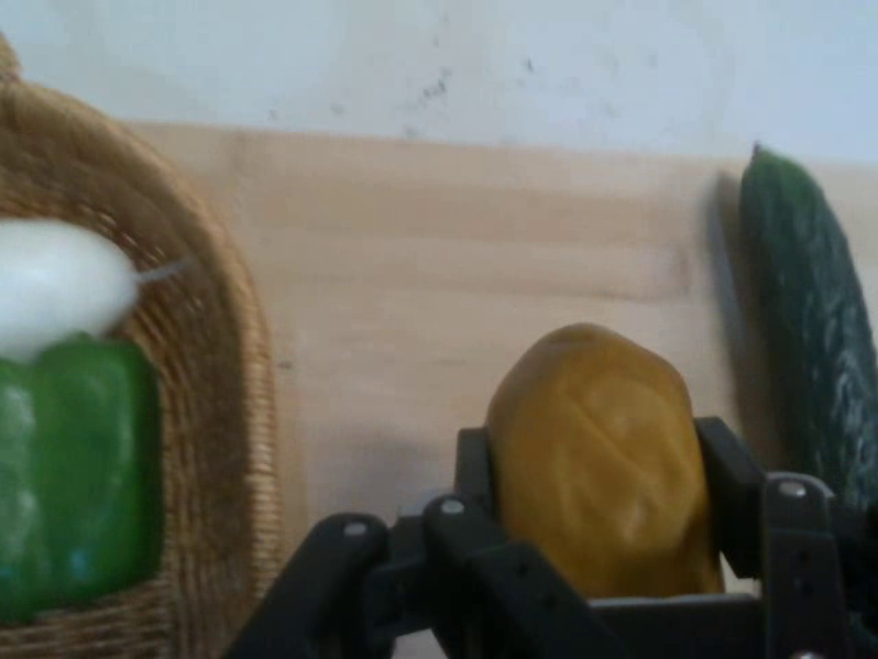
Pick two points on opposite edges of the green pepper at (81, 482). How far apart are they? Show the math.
Real size ≈ 8.2 cm
Edges: (81, 335), (81, 606)
Apparent size = 606 − 335 = 271 px
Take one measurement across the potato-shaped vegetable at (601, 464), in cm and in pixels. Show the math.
Real size ≈ 4.0 cm
Edges: (495, 481), (700, 449)
Apparent size = √((700 − 495)² + (481 − 449)²) = 207 px
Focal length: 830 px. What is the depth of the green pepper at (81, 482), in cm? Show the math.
Distance = focal length × real size / apparent size = 830 × 8.2 / 271 = 25.1 cm
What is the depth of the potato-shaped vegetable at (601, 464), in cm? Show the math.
Distance = focal length × real size / apparent size = 830 × 4.0 / 207 = 16.0 cm
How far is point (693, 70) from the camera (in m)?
0.384
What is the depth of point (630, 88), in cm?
37.9
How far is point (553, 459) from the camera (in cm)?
15.8
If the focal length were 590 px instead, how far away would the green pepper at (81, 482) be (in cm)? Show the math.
Distance = focal length × real size / apparent size = 590 × 8.2 / 271 = 17.9 cm
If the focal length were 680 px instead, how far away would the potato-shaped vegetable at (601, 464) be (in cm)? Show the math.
Distance = focal length × real size / apparent size = 680 × 4.0 / 207 = 13.1 cm
